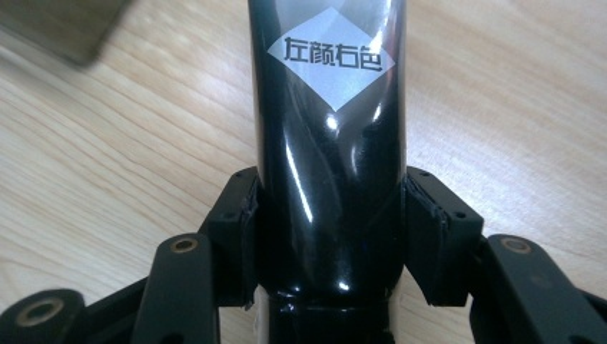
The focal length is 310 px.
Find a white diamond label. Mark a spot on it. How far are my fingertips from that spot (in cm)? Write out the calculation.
Where the fingertips would meet: at (327, 189), depth ≈ 11.2 cm
White diamond label: at (338, 59), depth ≈ 7.4 cm
Ahead = object depth - fingertip depth = 7.4 - 11.2 = -3.8 cm
Right of the fingertips ≈ 0.0 cm
Down from the fingertips ≈ -3.3 cm
Total distance = sqrt(ahead^2 + right^2 + down^2) = sqrt((-3.8)^2 + 0.0^2 + (-3.3)^2) = 5.0 cm
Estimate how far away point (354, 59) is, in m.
0.075
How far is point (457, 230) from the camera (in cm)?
6.8
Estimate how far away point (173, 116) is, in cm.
15.5
